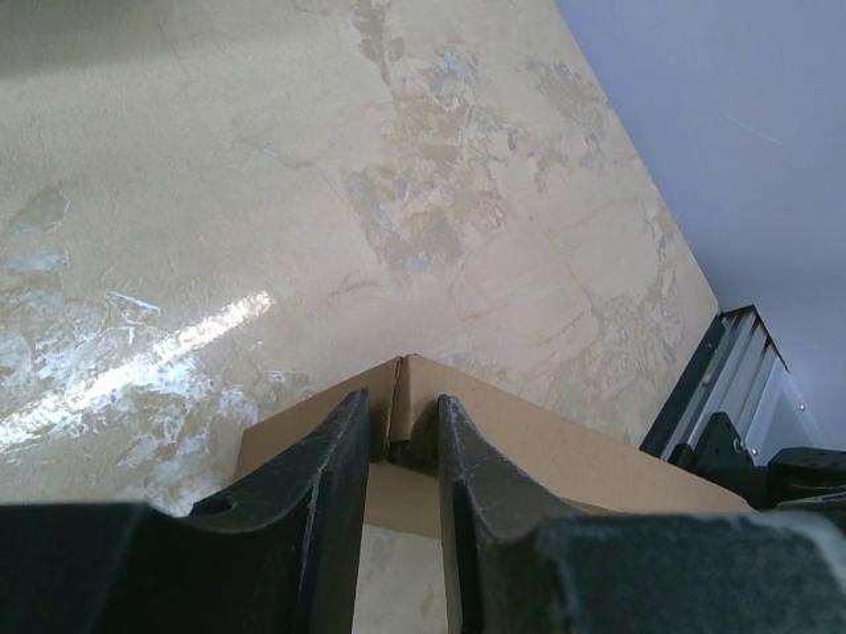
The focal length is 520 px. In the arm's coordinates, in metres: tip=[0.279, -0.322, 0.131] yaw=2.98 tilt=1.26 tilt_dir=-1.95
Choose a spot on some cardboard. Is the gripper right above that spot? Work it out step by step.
Cardboard: at (603, 476)
Going straight down, the gripper lands at: (402, 406)
Offset right in the image ≈ 0.079 m
Offset up in the image ≈ -0.018 m
Image right, in the arm's axes = (cos(yaw), sin(yaw)) = (cos(2.98), sin(2.98)) = (-0.987, 0.161)
Image up, in the arm's axes = (-sin(yaw), cos(yaw)) = (-0.161, -0.987)
Move = offset right * image right + offset up * image up = 0.079 * (-0.987, 0.161) + (-0.018) * (-0.161, -0.987) = (-0.075, 0.030) m
Target = tip + move = (0.279, -0.322) + (-0.075, 0.030) = (0.204, -0.292) m
Distance to move = sqrt((-0.075)^2 + 0.030^2) = 0.081 m
Lined up (within 0.02 m)? 0.081 >= 0.02, so no
